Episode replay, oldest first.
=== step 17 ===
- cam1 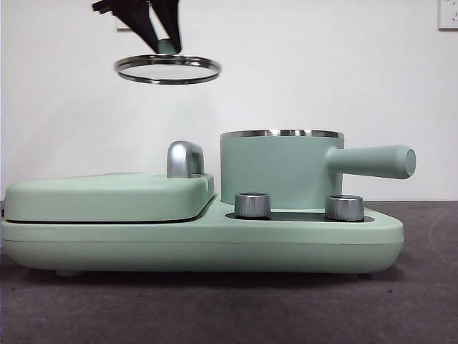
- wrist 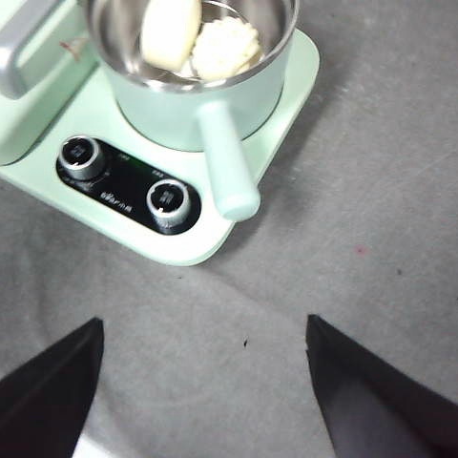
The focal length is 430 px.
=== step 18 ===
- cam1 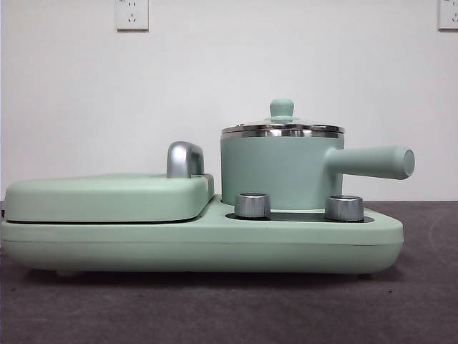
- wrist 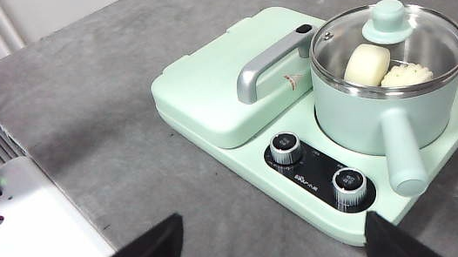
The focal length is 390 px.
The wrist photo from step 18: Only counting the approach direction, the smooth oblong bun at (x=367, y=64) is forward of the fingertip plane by three hundred twenty-two millimetres.
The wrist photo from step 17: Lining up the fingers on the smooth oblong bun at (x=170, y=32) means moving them twenty-six millimetres left and ninety-two millimetres up.
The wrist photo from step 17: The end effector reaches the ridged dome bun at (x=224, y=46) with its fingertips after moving fifteen millimetres right, eighty-two millimetres up and two hundred forty-nine millimetres forward.
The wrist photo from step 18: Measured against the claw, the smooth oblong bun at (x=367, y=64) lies right.
